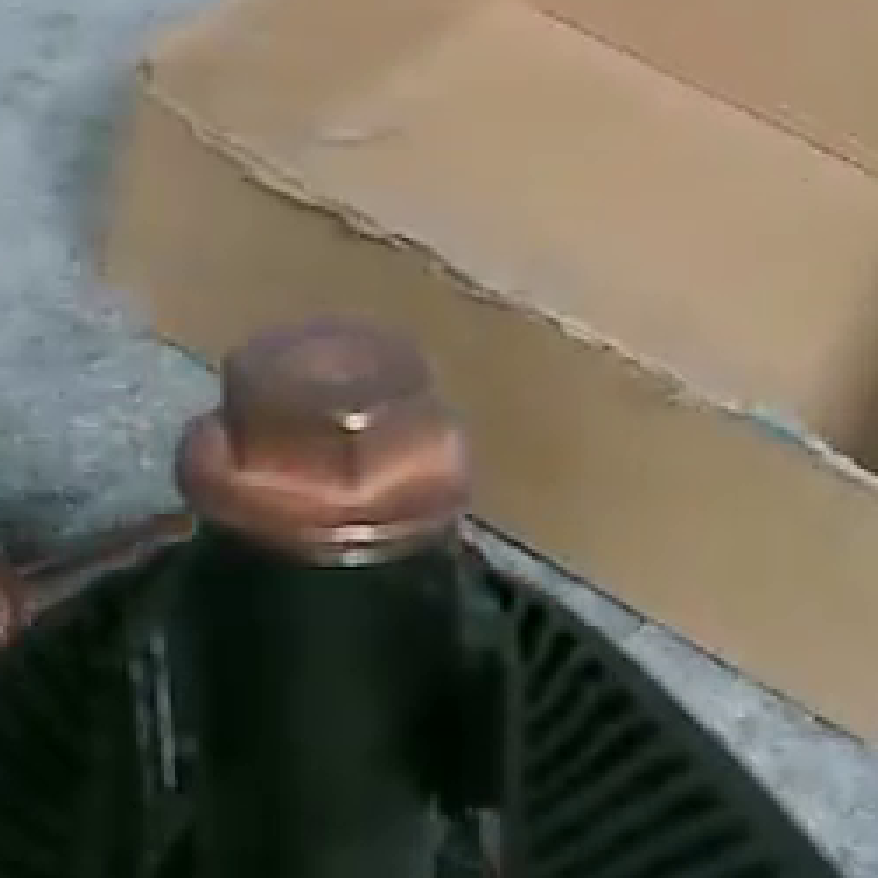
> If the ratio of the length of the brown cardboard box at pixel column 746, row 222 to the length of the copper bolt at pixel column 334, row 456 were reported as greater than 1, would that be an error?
no
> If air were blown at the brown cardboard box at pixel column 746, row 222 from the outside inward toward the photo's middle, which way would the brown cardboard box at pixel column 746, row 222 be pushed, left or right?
left
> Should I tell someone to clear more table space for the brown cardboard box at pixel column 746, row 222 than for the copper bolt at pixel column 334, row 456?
yes
